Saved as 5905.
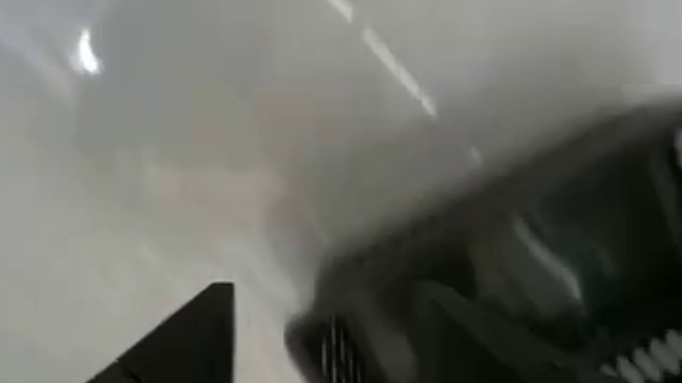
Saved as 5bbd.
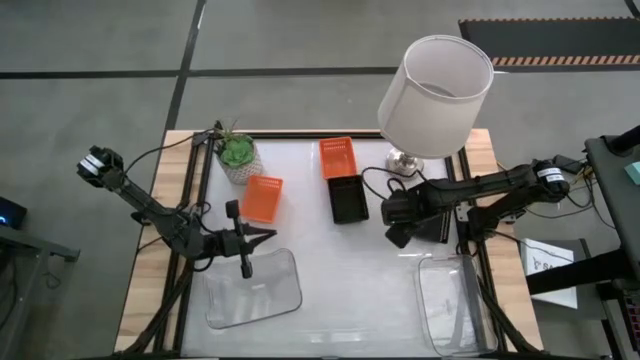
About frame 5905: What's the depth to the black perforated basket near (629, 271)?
23.9cm
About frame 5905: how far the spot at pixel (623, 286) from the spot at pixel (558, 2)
10.5cm
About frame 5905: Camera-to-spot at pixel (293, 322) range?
22.3cm
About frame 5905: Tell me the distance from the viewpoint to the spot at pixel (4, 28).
18.5cm
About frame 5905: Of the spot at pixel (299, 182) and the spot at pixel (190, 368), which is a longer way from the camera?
the spot at pixel (299, 182)
